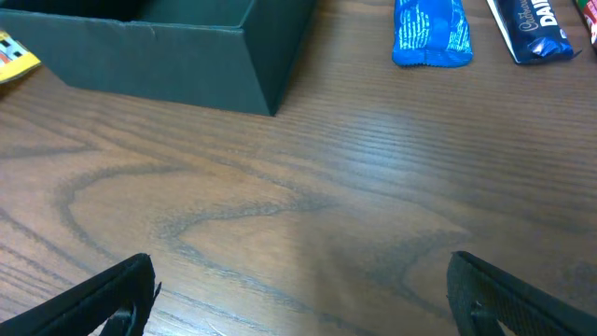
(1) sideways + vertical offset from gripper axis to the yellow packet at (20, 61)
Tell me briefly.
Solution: Jog 273 millimeters to the left and 43 millimeters up.
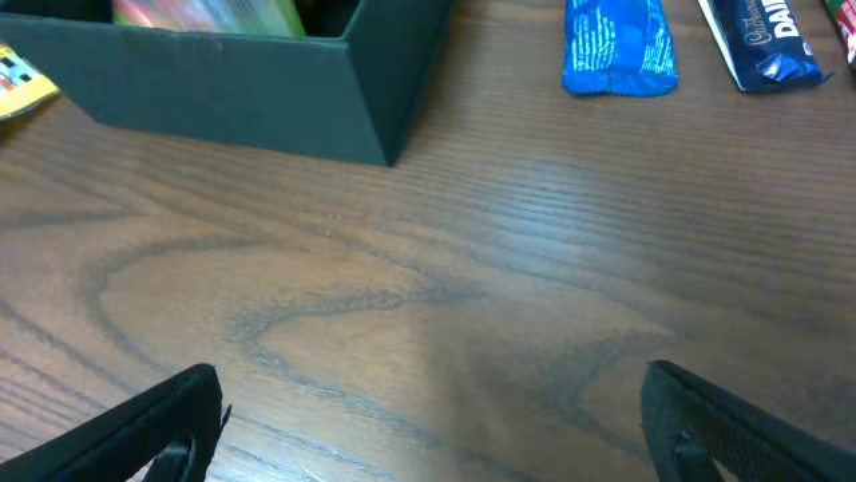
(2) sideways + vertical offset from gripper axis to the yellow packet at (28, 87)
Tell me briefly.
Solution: Jog 273 millimeters to the left and 43 millimeters up.
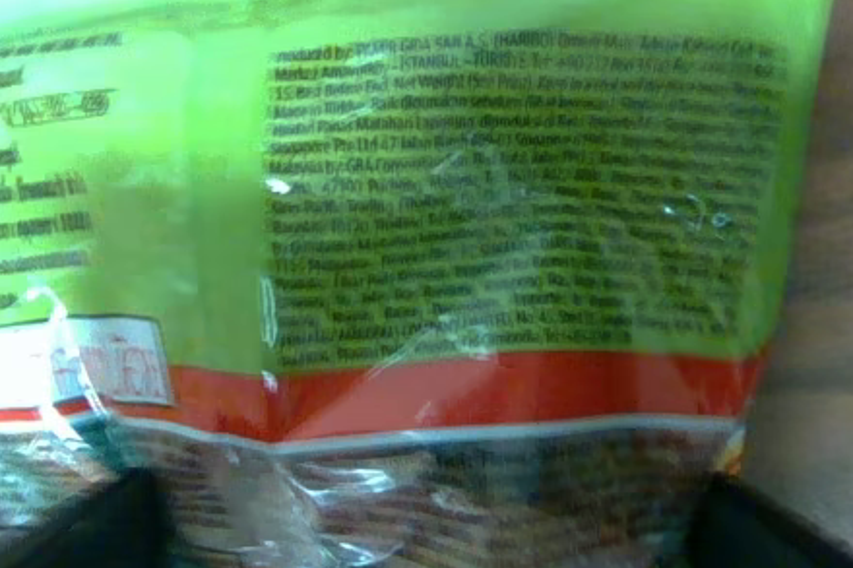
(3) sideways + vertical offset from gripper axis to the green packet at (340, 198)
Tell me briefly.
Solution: Jog 9 millimeters to the left and 48 millimeters up.
